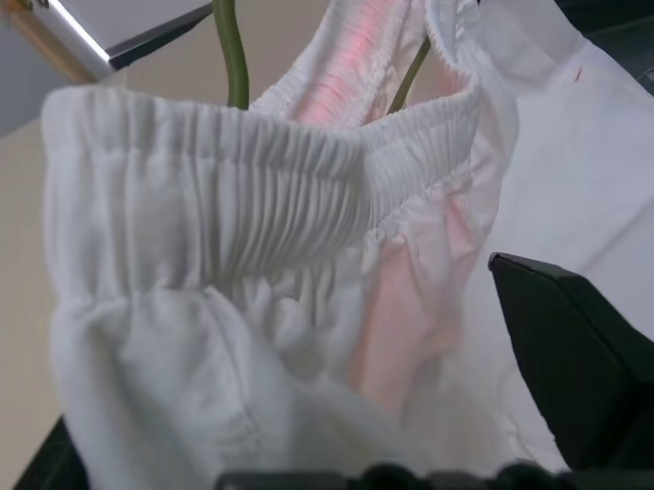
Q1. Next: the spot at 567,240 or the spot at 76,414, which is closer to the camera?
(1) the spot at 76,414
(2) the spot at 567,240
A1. 1

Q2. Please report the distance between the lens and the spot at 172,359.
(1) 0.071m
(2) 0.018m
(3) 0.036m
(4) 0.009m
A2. 1

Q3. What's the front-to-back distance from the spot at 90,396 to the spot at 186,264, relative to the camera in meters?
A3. 0.024m

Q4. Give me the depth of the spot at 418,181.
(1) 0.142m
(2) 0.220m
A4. 1

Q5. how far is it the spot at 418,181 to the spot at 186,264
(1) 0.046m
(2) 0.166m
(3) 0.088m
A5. 3

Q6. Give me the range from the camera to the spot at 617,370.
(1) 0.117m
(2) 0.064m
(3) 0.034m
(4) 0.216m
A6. 2

